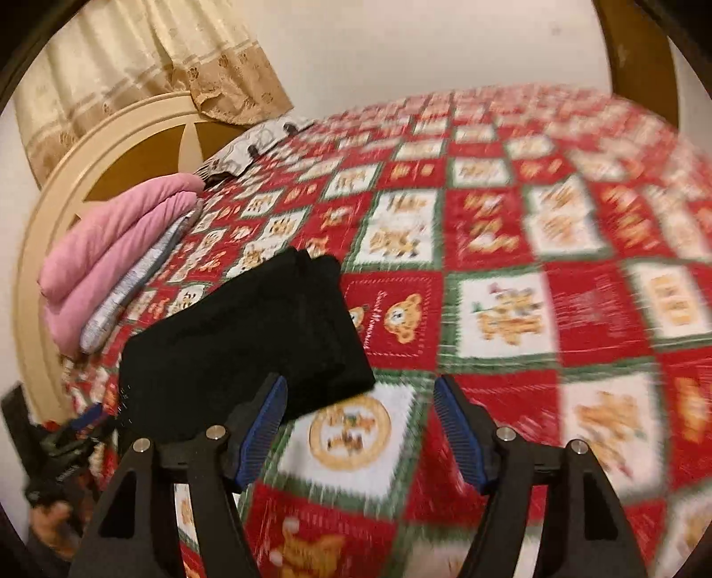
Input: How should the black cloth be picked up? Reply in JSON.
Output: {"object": "folded black cloth", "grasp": "pinch a folded edge between the fingers", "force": "gentle but firm", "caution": "avoid pinching the bedspread underneath"}
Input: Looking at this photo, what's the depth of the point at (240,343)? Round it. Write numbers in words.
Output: Twenty centimetres.
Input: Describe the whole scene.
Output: A bed with a curved, cream-coloured headboard is covered by a patchwork-style bedspread in red, white and green with teddy bears. A folded black cloth lies on it, with folded pink bedding near the headboard and a patterned curtain hanging behind. Two dark gripper fingers with blue pads reach in from the bottom.
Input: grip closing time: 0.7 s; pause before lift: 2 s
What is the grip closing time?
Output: 0.7 s
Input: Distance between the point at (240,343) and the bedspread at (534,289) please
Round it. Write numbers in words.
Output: Twenty-three centimetres.
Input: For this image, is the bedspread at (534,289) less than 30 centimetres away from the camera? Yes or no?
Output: Yes.
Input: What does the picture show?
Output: A gripper with blue-padded fingers is over a bed with a red and white teddy bear bedspread, where a folded black cloth lies.
